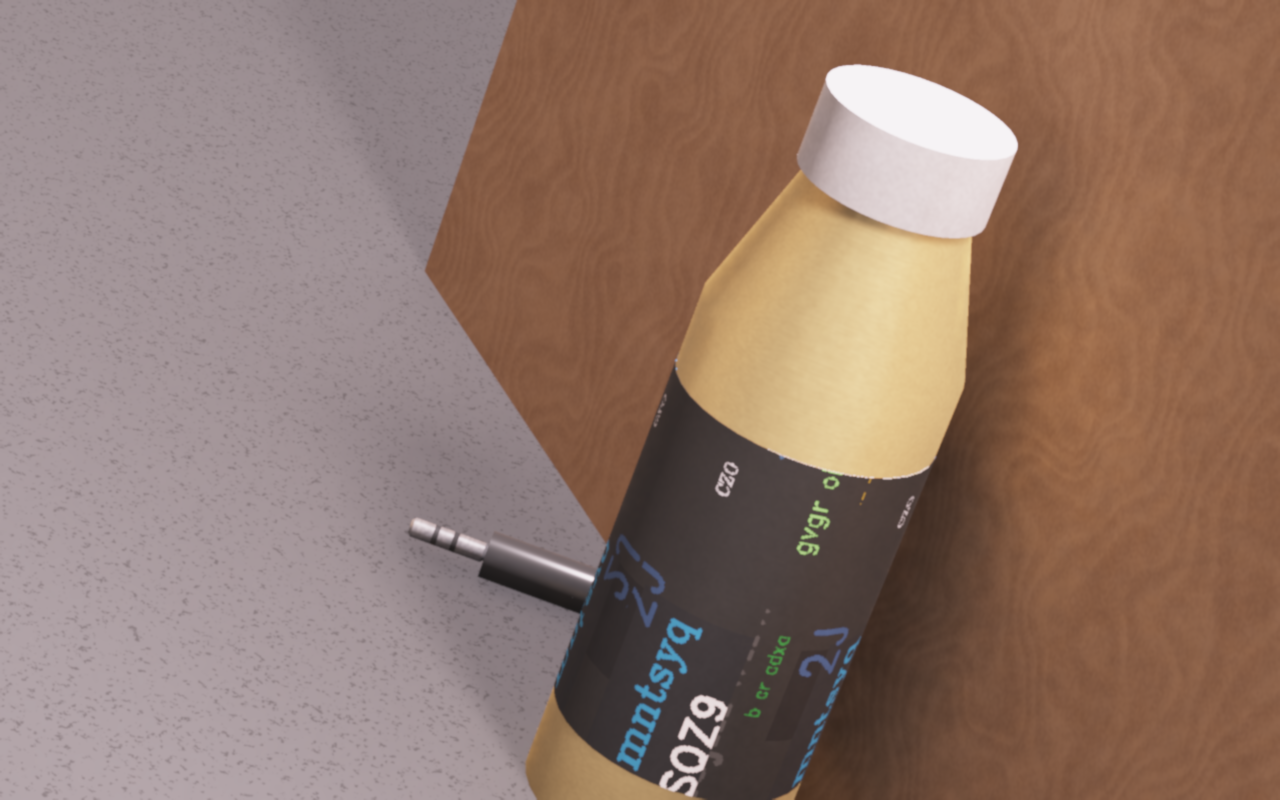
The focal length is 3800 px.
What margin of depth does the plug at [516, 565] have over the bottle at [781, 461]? Around 9.3 cm.
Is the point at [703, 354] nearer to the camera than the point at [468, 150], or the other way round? The point at [703, 354].
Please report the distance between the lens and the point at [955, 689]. Around 58.3 cm.
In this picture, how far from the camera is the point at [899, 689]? Around 59.7 cm.
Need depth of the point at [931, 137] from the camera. Around 55.3 cm.
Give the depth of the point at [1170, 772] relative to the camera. Around 53.3 cm.
